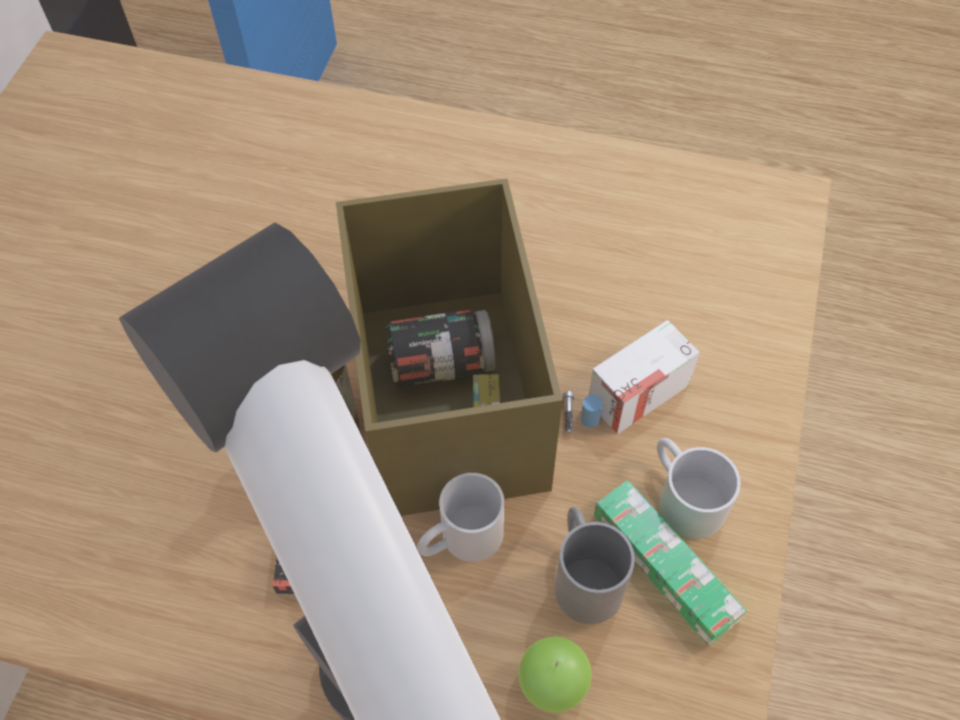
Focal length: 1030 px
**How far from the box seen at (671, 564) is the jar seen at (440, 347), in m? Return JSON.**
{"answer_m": 0.37}

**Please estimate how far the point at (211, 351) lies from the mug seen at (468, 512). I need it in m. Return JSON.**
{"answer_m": 0.70}

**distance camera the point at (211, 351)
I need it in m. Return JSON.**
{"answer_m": 0.54}

